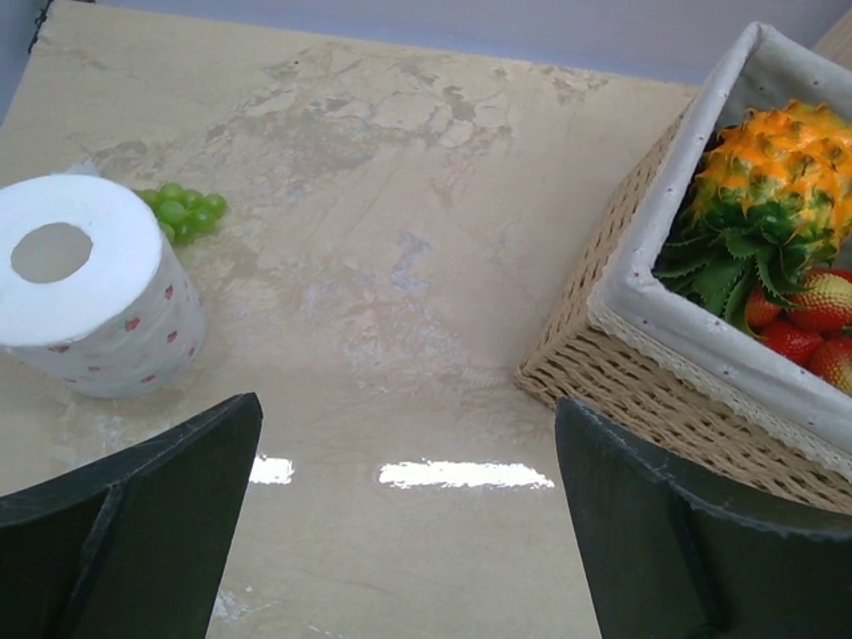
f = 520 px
### Which vertical edge of the frame is the closest one to the bare white paper towel roll, left or right?
a. right b. left
b.

### Suppose the bare white paper towel roll was the goal and the gripper had been traveling to the left as the camera sees it. Has it stopped short or overshot?
a. stopped short b. overshot
a.

